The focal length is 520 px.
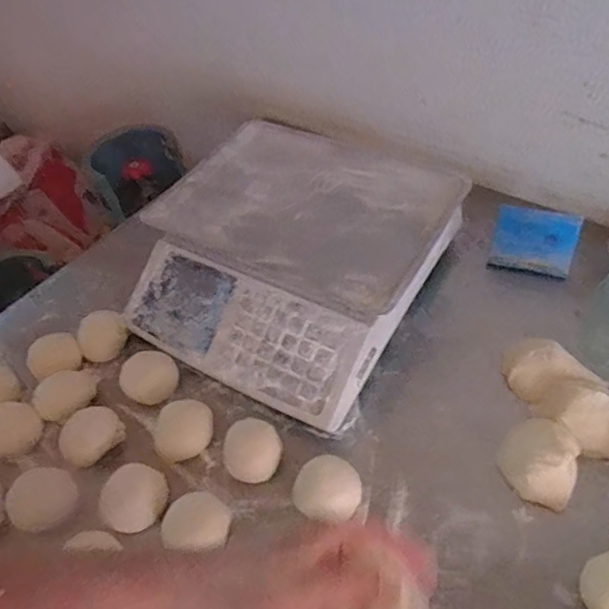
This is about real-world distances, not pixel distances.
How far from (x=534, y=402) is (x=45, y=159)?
4.394ft

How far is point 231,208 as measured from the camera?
652 millimetres

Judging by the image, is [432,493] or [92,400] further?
[92,400]

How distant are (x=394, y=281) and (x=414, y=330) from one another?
0.11 m

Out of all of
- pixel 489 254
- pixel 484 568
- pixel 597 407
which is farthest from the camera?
pixel 489 254

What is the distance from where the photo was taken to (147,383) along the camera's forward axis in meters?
0.60

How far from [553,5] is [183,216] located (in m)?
0.49

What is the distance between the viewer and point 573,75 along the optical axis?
62.0 cm

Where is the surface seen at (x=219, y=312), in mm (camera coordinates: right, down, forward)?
(-100, 10, 611)

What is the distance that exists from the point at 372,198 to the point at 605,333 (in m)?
0.30

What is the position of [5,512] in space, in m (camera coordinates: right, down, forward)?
(-0.296, 0.205, 0.511)

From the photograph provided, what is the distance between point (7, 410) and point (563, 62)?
76.2 centimetres

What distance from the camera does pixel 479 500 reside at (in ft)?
1.64

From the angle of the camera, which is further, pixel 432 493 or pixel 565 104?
pixel 565 104

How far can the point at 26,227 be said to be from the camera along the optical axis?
1322 millimetres

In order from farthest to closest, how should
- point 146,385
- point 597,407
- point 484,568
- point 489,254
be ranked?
1. point 489,254
2. point 146,385
3. point 597,407
4. point 484,568

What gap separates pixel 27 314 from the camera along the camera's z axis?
70.8 centimetres

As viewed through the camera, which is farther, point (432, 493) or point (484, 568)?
point (432, 493)

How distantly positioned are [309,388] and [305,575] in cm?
25.8

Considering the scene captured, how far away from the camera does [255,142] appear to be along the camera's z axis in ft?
2.43

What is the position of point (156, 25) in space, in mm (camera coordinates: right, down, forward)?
(-419, -791, 1483)

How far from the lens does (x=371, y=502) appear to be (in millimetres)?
507

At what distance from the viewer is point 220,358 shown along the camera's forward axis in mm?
596
